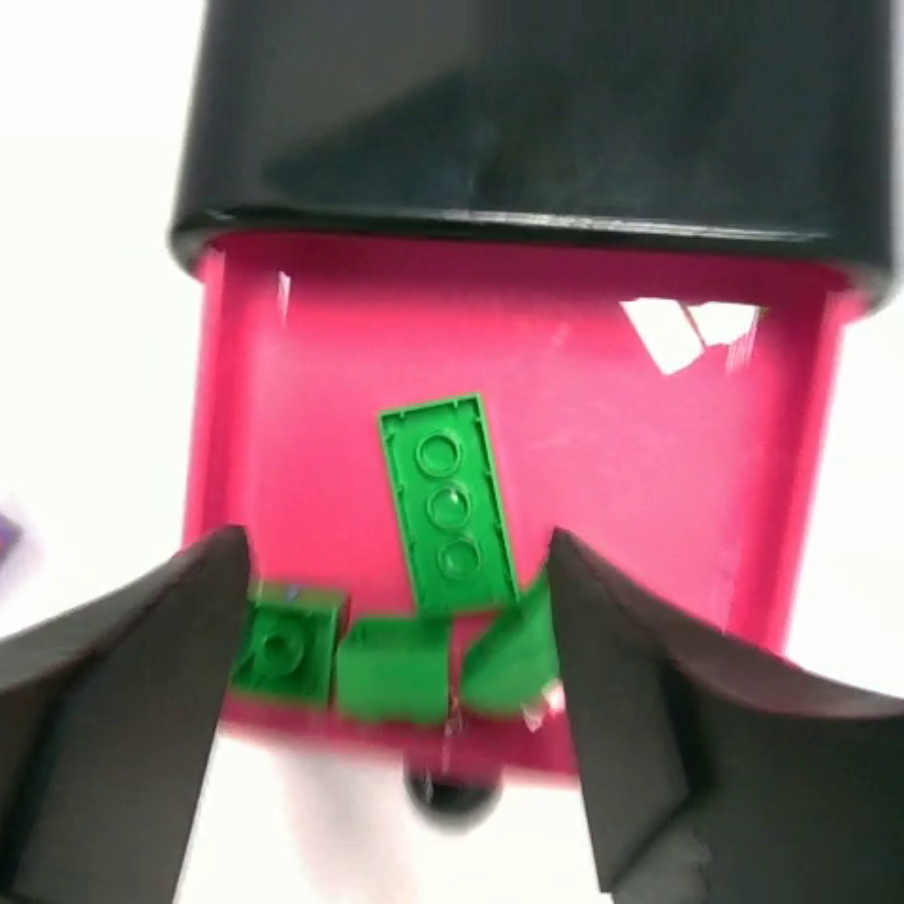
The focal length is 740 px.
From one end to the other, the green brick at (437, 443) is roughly 6.3 centimetres.
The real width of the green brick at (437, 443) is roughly 3.1 centimetres.
